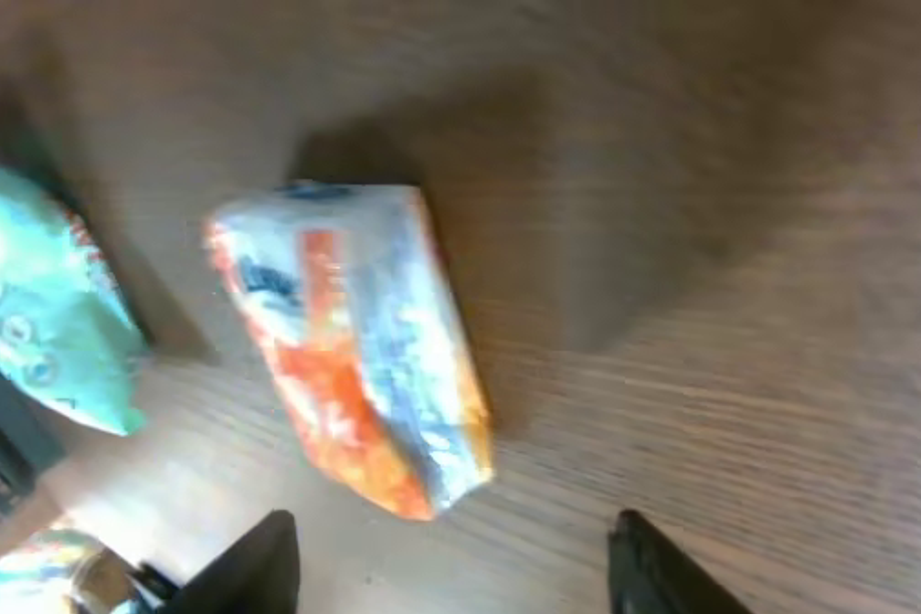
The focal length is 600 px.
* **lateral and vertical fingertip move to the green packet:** Left by 15.6cm, up by 0.9cm
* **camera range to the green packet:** 21.1cm
